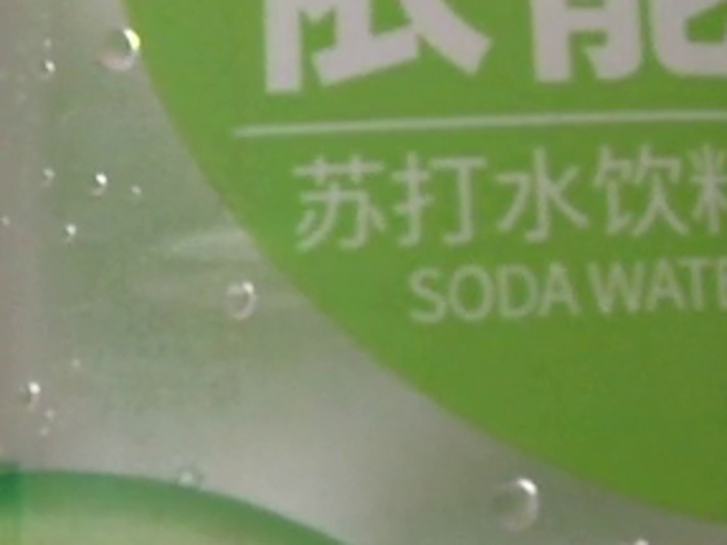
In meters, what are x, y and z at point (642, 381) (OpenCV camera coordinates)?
(0.014, 0.005, 0.049)

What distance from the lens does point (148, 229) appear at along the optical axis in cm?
5.1

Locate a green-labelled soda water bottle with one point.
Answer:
[416,219]

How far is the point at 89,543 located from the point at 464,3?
33mm

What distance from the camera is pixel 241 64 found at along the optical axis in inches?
2.02

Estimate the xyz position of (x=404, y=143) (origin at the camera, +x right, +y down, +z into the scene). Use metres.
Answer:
(0.002, -0.007, 0.050)

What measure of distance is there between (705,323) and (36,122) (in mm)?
37

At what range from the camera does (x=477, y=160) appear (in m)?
0.05

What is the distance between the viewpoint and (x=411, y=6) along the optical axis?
0.05 m

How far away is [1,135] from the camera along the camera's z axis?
0.06 meters

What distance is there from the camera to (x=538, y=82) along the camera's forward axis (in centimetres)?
5.0

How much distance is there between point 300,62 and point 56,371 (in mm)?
20

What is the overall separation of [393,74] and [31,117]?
2.0 cm

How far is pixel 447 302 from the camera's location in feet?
0.16

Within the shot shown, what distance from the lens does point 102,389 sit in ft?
0.17
